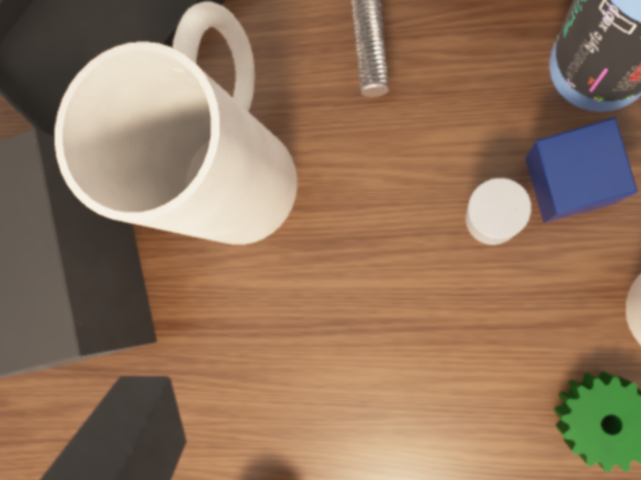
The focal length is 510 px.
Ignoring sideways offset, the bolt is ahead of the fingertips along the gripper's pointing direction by 24 cm.
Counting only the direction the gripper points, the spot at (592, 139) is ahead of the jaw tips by 17 cm.
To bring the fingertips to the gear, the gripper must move 11 cm to the right, 12 cm down and 12 cm forward.
